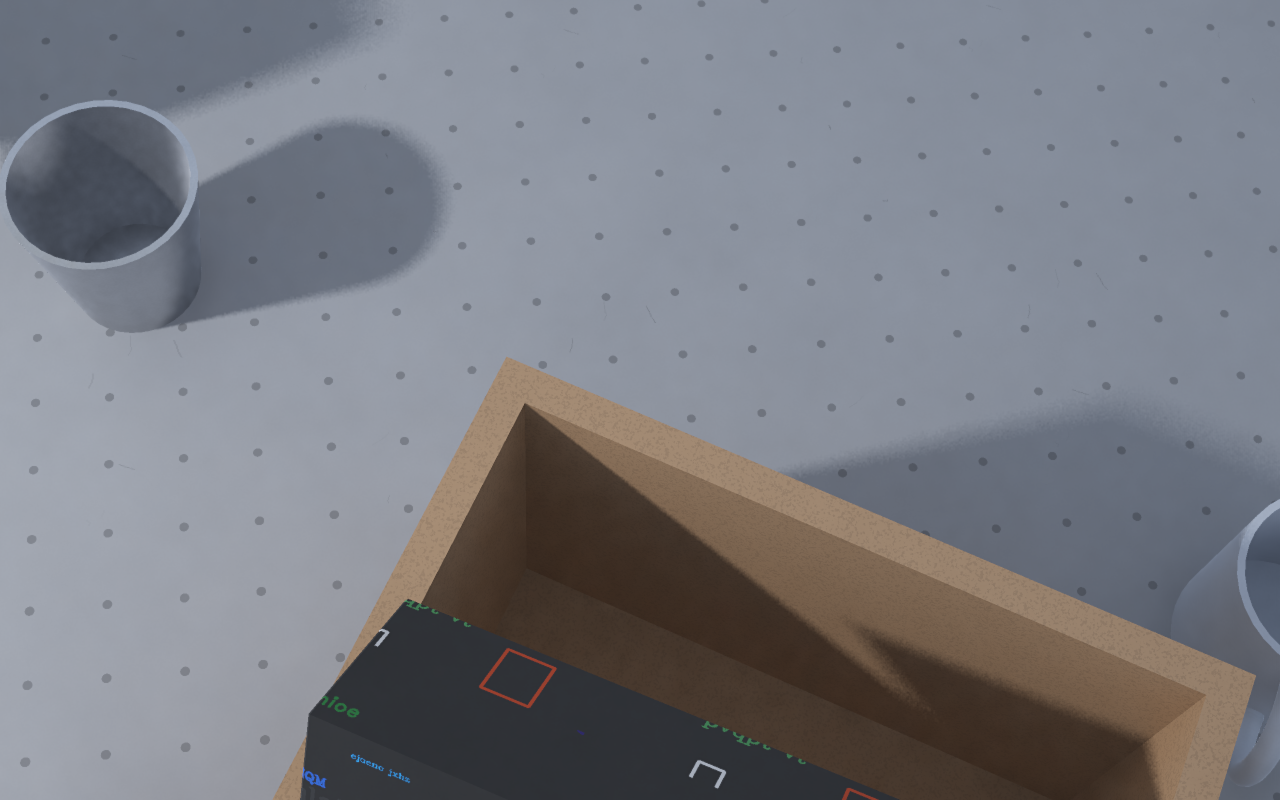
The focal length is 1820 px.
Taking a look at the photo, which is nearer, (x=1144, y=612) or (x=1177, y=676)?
(x=1177, y=676)

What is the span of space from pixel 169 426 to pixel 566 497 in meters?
0.21

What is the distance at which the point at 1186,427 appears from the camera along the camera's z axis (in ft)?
2.60

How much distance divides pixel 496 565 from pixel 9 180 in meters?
0.25

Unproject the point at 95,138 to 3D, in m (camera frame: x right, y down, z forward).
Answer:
(-0.225, -0.108, 0.752)

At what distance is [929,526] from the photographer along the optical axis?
76.7 centimetres

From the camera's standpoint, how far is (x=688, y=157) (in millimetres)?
835

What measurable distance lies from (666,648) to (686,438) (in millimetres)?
168

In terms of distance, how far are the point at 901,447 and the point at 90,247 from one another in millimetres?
364

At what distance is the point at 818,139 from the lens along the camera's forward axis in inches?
33.20

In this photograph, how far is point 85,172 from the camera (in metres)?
0.77

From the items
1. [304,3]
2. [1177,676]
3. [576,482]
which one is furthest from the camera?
[304,3]

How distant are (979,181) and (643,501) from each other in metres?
0.30

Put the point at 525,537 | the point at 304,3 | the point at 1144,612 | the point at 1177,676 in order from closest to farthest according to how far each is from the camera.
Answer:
1. the point at 1177,676
2. the point at 525,537
3. the point at 1144,612
4. the point at 304,3

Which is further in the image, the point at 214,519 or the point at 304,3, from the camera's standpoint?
the point at 304,3

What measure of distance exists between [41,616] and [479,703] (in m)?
0.30

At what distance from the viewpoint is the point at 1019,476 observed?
779mm

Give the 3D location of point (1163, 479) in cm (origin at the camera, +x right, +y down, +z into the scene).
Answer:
(22.5, 3.4, 78.2)

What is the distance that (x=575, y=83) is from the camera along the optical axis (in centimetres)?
84.9

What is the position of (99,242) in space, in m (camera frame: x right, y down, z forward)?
(-0.237, -0.069, 0.797)

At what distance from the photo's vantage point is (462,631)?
53.2 centimetres

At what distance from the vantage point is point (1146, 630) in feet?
1.88

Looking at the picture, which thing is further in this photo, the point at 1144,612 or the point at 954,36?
the point at 954,36
